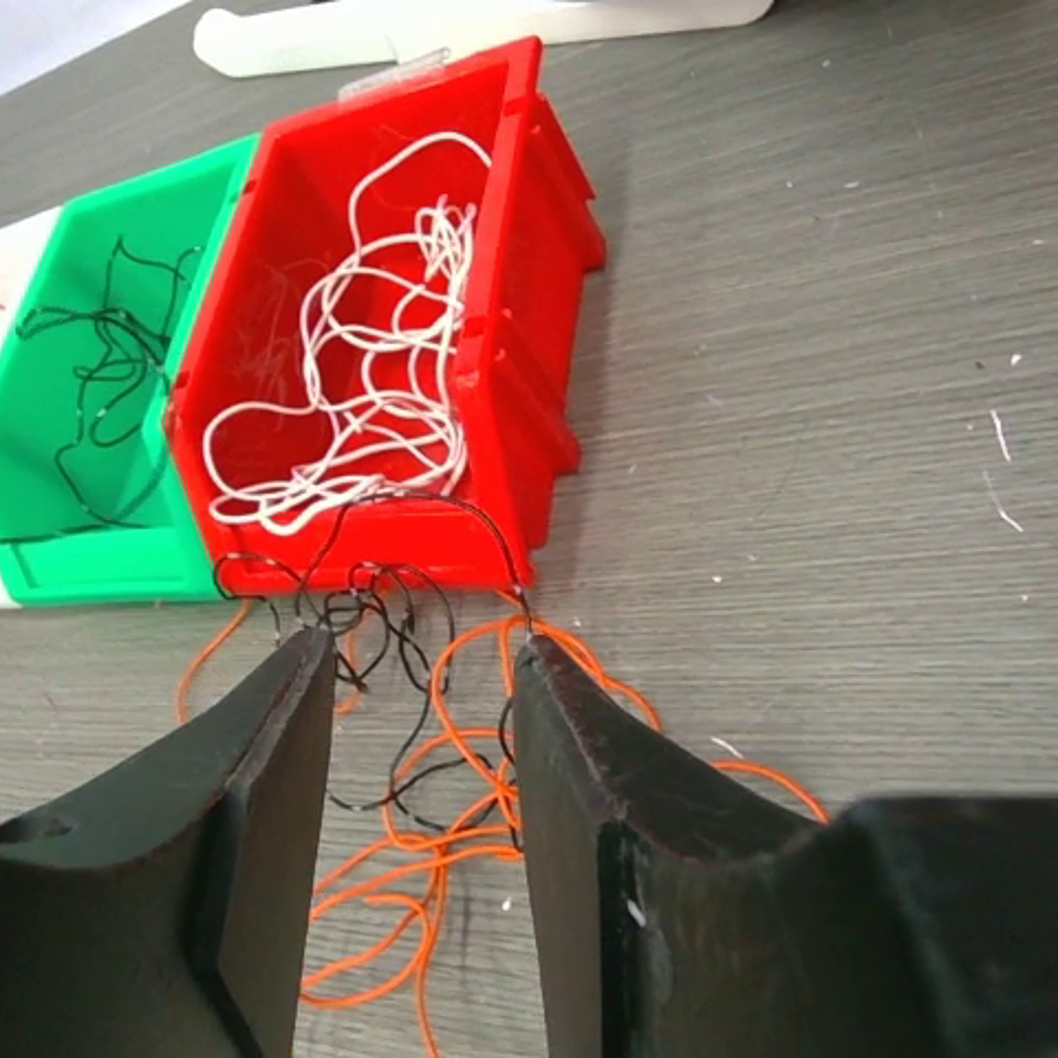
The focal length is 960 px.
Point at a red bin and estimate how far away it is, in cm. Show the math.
Position in the image: (477, 100)
Edges: (196, 322), (575, 312)
Apparent size = sqrt((575 - 196)^2 + (322 - 312)^2) = 379 px
Actual size: about 13.4 cm
Depth = focal length * actual size / apparent size = 960 * 13.4 / 379 = 33.9 cm
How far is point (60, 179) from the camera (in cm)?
64.8
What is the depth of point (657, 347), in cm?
33.2
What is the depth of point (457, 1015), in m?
0.26
